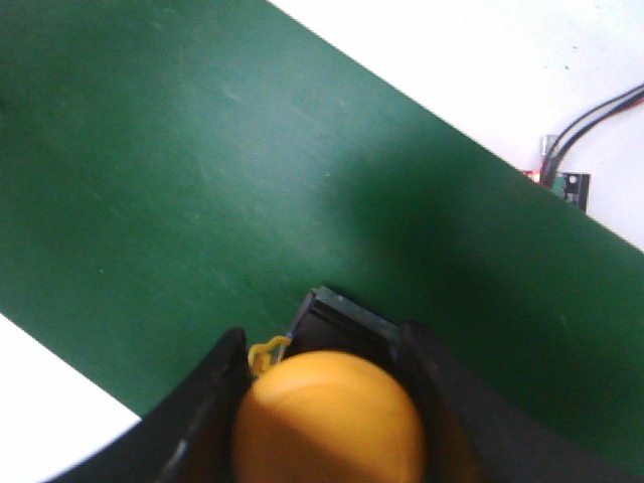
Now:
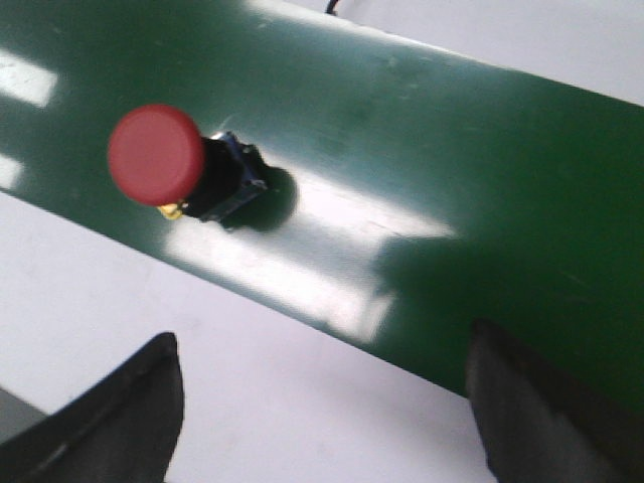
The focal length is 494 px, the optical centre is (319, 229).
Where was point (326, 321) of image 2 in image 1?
out of view
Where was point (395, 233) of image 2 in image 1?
out of view
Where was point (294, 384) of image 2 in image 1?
out of view
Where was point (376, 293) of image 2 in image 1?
out of view
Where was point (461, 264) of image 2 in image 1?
out of view
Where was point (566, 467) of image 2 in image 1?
on the gripper
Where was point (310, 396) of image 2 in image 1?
out of view
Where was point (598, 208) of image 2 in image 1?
out of view
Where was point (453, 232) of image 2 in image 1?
out of view
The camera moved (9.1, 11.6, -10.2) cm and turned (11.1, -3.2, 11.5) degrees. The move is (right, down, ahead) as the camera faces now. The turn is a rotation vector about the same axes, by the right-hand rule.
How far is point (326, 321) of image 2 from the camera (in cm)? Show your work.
Match in image 1: out of view, so can't triangulate
Depth by eye ≈ 24.1 cm
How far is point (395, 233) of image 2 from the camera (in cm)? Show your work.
Match in image 1: out of view, so can't triangulate
Depth by eye ≈ 23.5 cm
